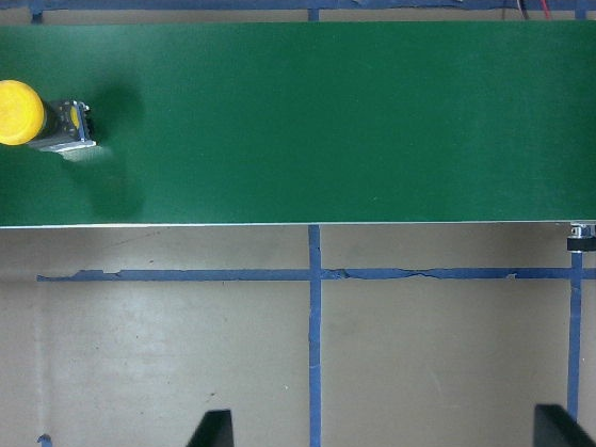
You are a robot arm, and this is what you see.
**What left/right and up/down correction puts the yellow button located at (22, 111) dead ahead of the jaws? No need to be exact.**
Left: 21cm, up: 12cm

